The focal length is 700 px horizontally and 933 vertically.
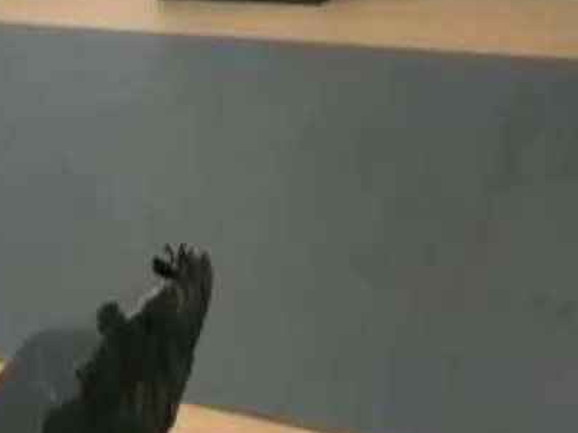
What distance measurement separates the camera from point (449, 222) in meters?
0.367

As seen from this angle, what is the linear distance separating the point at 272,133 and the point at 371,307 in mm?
190

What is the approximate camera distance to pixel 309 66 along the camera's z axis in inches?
23.40

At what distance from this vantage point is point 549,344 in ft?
0.907

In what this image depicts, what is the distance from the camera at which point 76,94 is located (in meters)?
0.584

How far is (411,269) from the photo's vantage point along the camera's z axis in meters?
0.336

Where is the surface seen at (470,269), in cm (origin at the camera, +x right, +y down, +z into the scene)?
(8.8, 1.9, 32.9)

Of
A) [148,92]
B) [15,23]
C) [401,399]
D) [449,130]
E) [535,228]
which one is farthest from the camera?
[15,23]

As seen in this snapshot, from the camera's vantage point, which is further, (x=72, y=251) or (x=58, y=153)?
(x=58, y=153)

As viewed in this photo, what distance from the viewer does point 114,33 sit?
72.7 cm

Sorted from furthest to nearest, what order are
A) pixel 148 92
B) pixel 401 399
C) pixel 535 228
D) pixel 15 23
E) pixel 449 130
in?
pixel 15 23 → pixel 148 92 → pixel 449 130 → pixel 535 228 → pixel 401 399

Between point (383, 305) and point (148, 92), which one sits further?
point (148, 92)

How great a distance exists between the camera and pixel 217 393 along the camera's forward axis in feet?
0.926

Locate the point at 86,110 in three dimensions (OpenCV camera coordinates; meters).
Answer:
(-0.140, -0.056, 0.551)

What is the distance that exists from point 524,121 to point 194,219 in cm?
22.4

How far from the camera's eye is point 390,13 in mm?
733

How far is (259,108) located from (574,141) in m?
0.225

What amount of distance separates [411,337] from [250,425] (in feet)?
0.243

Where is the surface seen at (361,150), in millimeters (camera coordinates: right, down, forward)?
(47, -31, 451)

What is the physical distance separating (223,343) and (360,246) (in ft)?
0.280

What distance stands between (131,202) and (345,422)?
20.7 cm

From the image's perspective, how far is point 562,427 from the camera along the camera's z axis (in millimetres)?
237
